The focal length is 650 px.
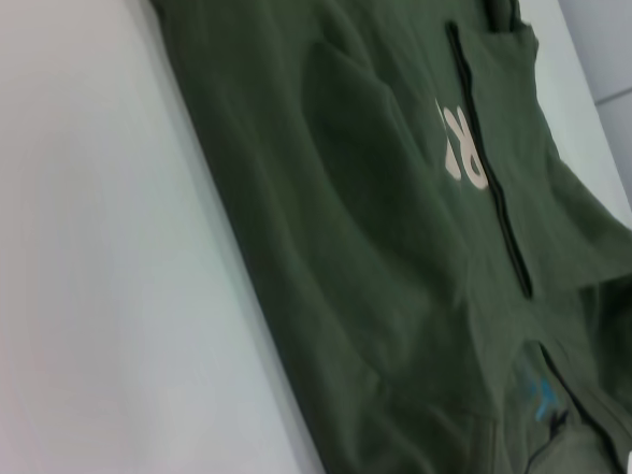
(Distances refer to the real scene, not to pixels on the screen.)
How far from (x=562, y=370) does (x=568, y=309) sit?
0.064 metres

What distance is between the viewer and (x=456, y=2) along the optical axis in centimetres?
44.4

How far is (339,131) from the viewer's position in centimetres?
23.8

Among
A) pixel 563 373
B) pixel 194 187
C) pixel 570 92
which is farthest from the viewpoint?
pixel 570 92

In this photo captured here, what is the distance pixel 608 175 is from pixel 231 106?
675mm

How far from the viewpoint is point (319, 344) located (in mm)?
196

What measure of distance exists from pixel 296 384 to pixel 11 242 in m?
0.089

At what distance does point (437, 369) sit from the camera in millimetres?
234

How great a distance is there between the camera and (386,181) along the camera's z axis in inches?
9.40

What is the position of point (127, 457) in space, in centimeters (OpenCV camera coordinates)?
(-4.0, 4.7, 14.1)

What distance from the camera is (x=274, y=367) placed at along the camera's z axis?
18.7cm

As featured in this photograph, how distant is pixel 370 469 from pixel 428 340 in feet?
0.180

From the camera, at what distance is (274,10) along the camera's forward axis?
0.225 m

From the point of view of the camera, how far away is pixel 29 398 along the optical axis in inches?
5.02

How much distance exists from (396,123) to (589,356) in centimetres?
28.4

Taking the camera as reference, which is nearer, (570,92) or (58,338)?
(58,338)

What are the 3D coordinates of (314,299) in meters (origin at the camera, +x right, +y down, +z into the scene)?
(0.000, 0.019, 0.200)

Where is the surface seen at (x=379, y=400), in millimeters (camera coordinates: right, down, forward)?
(21, 53, 213)

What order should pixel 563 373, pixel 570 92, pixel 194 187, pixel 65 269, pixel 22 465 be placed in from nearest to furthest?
pixel 22 465 → pixel 65 269 → pixel 194 187 → pixel 563 373 → pixel 570 92

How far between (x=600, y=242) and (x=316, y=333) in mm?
347

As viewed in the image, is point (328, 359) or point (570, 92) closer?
point (328, 359)

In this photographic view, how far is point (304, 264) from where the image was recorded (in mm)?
201
